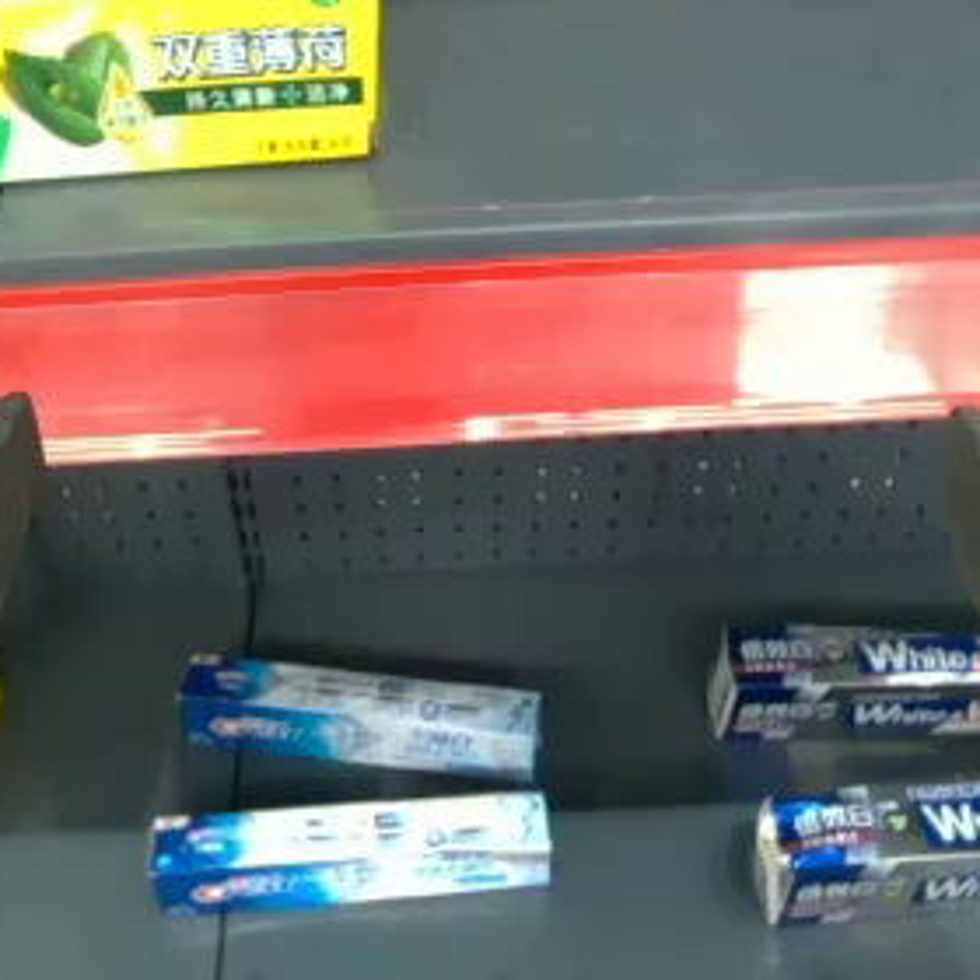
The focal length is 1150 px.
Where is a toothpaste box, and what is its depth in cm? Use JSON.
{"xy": [274, 859], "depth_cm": 60.7}
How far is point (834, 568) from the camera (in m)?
0.757
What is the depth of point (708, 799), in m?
0.649
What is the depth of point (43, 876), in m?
0.640
